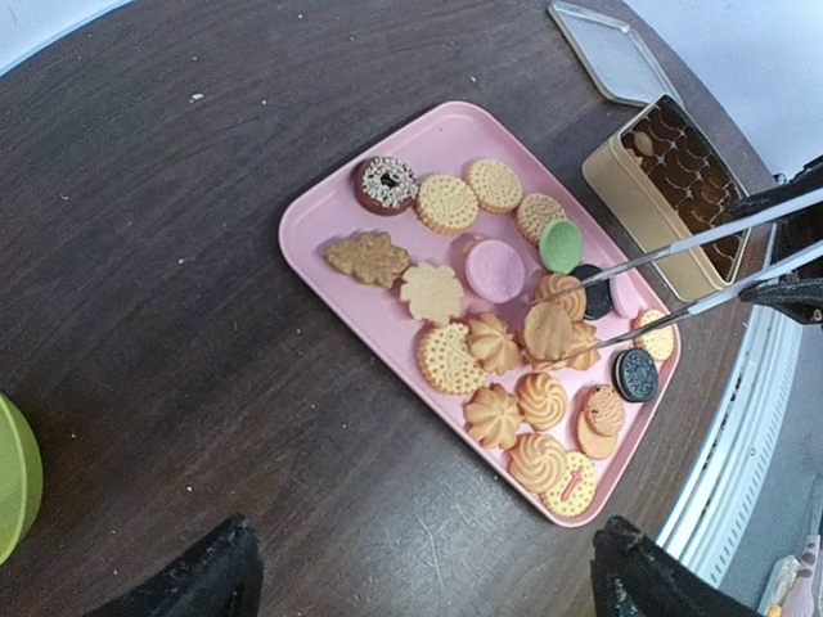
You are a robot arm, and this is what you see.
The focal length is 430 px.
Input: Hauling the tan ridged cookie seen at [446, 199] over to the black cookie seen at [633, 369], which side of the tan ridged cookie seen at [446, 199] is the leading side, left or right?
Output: right
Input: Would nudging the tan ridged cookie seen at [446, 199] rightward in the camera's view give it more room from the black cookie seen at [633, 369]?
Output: no
